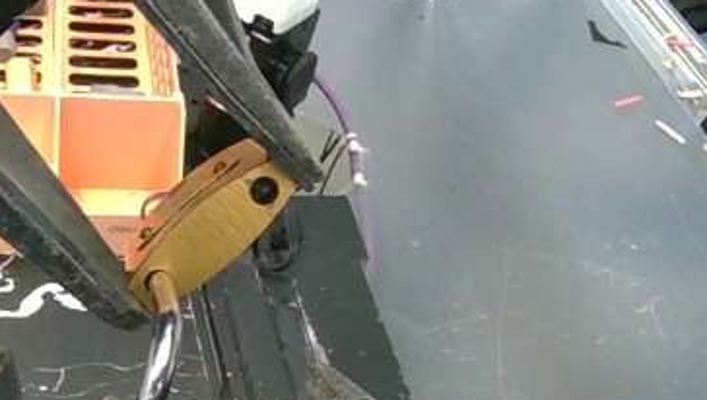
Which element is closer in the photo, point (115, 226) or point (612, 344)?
point (115, 226)

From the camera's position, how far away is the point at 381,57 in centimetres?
81.1

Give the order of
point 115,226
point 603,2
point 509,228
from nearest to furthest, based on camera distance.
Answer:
point 115,226 < point 509,228 < point 603,2

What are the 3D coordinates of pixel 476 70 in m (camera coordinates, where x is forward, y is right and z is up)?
(0.838, 0.108, 0.118)

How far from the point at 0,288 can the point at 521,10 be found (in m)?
0.62

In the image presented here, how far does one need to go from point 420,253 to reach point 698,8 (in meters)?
2.06

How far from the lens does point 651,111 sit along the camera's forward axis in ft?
2.84

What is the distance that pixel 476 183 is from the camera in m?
0.72

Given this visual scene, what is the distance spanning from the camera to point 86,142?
55.4 centimetres

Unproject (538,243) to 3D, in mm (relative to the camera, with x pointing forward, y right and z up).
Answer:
(698, 139, -36)

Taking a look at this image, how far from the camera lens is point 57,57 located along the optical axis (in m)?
0.64

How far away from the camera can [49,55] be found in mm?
672

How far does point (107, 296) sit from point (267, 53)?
0.41 meters

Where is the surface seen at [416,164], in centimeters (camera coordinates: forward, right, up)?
(72.1, 4.8, 2.8)

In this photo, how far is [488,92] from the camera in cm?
81.9

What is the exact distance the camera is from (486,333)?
616mm

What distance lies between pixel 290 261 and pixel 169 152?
0.12 metres

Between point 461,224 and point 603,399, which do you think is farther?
point 461,224

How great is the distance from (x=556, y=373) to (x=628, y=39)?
0.45 meters

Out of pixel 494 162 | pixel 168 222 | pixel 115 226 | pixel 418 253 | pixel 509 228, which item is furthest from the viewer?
pixel 494 162

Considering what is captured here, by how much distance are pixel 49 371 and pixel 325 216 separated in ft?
0.81

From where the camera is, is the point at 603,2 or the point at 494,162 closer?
the point at 494,162

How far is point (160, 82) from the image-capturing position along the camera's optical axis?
26.05 inches
